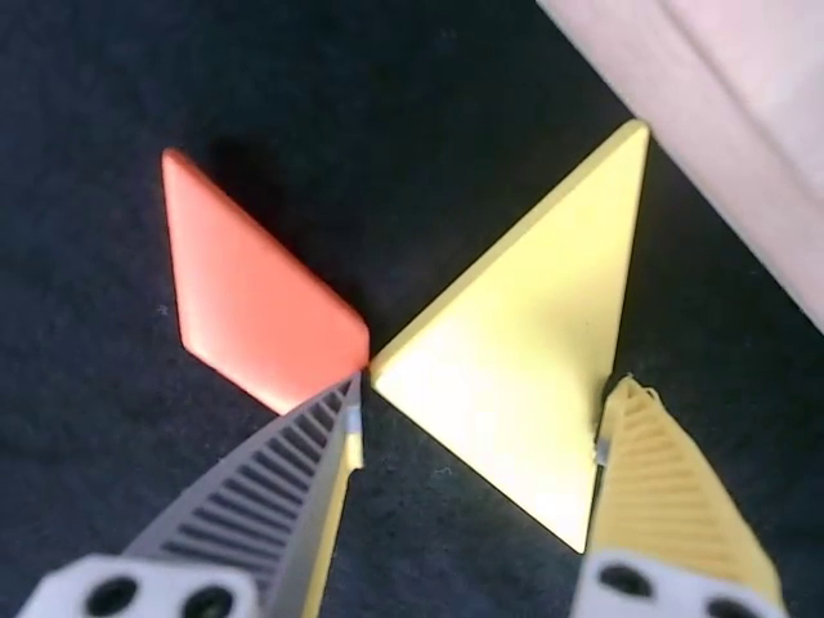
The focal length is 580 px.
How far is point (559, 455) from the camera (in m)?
0.129
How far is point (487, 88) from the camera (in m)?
0.100
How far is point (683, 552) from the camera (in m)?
0.079
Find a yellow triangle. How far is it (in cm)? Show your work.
Location: (502, 366)
Opposite edges: (427, 307), (615, 337)
Apparent span = sqrt((615 - 427)^2 + (337 - 307)^2) = 190 px
Physical span: about 3.8 cm
Depth = focal length * physical span / apparent span = 580 * 3.8 / 190 = 11.6 cm
